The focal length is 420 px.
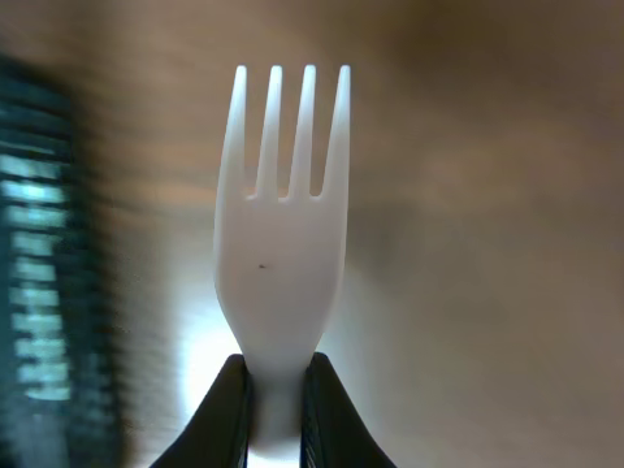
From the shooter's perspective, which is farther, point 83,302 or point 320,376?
point 83,302

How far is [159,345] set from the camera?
0.259 metres

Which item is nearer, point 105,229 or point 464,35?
point 464,35

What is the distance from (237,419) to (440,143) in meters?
0.204

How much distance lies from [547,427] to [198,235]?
231 millimetres

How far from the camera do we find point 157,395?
0.863ft

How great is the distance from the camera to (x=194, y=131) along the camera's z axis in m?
0.242

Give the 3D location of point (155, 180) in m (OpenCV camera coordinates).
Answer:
(-0.094, -0.032, 0.246)

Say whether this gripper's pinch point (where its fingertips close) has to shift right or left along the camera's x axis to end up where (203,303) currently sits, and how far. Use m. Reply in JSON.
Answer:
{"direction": "left", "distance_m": 0.058}

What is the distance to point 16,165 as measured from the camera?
24.1cm

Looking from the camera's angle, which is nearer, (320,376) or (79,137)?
(320,376)

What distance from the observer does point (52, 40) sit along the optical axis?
23.9cm

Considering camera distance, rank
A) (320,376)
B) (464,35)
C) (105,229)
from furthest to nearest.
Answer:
(105,229), (464,35), (320,376)

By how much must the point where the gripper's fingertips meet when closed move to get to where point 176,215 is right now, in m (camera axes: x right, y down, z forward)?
(-0.073, -0.046, 0.154)

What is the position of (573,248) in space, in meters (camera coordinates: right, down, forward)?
(0.142, 0.008, 0.241)

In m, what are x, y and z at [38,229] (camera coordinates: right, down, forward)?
(-0.169, -0.003, 0.245)

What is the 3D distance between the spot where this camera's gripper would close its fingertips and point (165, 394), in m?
0.201

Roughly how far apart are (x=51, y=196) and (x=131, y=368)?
11.9cm

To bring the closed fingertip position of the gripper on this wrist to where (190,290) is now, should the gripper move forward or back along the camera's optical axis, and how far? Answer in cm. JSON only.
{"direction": "forward", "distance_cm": 15.9}

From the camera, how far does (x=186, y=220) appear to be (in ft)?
0.816

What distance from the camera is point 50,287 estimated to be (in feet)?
0.819

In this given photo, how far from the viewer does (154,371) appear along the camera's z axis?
261 mm

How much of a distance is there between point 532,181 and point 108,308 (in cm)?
25.9

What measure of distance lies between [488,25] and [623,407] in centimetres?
22.3

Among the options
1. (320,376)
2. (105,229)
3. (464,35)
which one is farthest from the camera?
(105,229)

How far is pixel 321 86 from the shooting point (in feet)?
0.774
